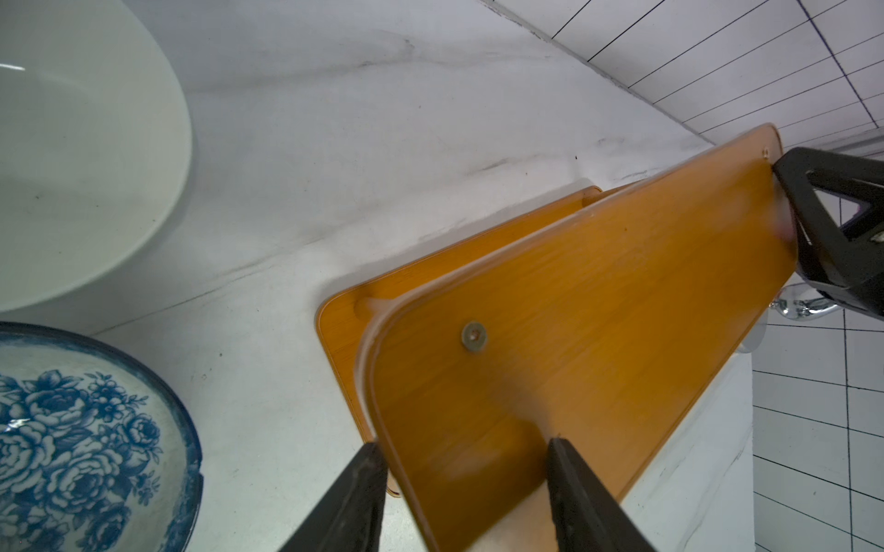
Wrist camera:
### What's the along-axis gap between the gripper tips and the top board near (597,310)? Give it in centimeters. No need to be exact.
Estimated 3 centimeters.

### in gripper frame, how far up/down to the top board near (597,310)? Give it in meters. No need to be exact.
Move 0.03 meters up.

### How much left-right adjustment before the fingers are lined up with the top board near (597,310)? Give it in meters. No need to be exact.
Maybe 0.05 meters to the right.

